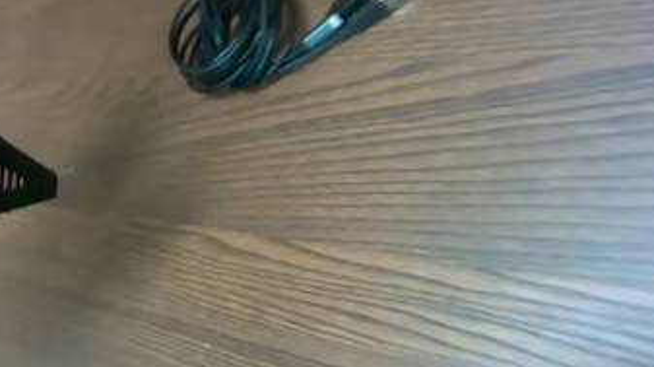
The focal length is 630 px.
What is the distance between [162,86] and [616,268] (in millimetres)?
358

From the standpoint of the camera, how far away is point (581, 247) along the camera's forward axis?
0.334 metres

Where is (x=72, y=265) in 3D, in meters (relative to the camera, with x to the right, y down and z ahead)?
(-0.226, 0.072, 0.534)

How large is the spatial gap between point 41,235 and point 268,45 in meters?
0.301

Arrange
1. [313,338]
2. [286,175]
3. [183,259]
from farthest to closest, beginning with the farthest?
1. [183,259]
2. [286,175]
3. [313,338]

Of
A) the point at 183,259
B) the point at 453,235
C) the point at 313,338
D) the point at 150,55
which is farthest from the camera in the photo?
the point at 150,55

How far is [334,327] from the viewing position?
39.5 centimetres

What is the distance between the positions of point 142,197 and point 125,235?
3.6 centimetres

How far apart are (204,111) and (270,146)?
2.90 inches

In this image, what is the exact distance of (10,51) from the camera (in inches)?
25.69

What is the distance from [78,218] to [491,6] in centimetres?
37.7

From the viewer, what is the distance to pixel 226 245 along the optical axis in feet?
1.478

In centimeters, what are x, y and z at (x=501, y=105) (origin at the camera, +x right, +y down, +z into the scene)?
(9.6, -4.3, 37.0)

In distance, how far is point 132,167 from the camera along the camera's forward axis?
51.6 cm

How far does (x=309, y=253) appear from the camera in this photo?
0.414 metres

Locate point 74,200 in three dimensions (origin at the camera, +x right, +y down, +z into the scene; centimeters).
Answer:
(-23.0, 1.6, 54.9)

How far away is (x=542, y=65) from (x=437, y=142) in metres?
0.069

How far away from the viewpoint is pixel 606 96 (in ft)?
1.127

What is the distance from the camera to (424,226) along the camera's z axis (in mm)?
378

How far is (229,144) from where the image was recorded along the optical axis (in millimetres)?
466

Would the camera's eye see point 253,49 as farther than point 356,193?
Yes

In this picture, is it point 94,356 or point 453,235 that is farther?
point 94,356
